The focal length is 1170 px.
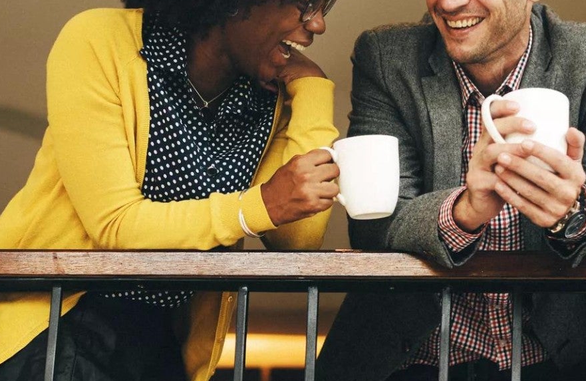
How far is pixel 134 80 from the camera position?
5.99 ft

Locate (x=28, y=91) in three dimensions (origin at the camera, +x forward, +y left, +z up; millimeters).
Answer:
(5043, 1122, 419)

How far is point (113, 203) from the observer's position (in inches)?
67.9

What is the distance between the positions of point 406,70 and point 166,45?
0.40 m

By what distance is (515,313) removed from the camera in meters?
1.63

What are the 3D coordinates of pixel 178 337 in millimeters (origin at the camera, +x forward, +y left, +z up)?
(1926, 187, -241)

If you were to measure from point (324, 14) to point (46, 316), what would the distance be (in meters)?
0.65

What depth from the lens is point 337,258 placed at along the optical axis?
159 centimetres

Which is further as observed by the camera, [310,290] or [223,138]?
[223,138]

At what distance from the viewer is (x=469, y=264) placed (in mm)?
1582

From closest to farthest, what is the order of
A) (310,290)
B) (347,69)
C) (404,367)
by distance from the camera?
(310,290) → (404,367) → (347,69)

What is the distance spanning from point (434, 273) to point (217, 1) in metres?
0.61

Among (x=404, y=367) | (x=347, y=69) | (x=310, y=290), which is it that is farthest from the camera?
(x=347, y=69)

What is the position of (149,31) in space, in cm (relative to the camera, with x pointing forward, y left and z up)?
(191, 23, 26)

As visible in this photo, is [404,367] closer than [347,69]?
Yes

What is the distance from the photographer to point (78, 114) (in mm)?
1769

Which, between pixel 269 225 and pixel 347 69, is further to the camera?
pixel 347 69

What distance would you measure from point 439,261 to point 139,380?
0.52m

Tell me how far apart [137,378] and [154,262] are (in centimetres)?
26

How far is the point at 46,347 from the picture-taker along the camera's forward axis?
1.73 meters

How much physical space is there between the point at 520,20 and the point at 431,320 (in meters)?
0.54

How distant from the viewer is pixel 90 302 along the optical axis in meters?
1.80

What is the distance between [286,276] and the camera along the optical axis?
5.22ft
